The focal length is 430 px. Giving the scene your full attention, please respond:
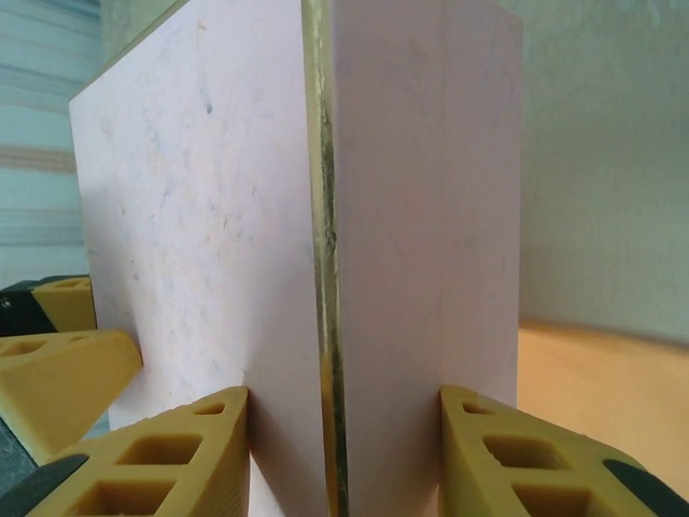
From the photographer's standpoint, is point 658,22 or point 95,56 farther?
point 95,56

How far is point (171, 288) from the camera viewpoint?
11.1 centimetres

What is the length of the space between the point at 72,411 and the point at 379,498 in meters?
0.100

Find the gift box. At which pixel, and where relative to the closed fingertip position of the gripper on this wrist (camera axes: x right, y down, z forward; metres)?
(194, 215), offset (-0.034, -0.043, 0.002)

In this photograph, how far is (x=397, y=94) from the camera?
2.79 inches

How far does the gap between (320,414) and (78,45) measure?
2.417 feet

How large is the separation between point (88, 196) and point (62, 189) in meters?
0.556

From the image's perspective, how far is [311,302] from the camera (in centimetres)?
6.9

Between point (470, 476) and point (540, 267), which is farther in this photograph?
point (540, 267)

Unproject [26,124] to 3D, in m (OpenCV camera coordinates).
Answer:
(-0.431, -0.179, 0.573)

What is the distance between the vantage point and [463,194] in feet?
0.294

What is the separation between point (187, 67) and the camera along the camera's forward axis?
88 mm

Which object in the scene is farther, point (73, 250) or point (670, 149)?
point (73, 250)

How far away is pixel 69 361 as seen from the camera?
4.97 inches

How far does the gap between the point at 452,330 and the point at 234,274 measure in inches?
1.86

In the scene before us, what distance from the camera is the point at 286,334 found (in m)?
0.076

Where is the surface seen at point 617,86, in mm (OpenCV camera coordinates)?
(104, -64, 159)

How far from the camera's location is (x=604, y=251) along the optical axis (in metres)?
0.165
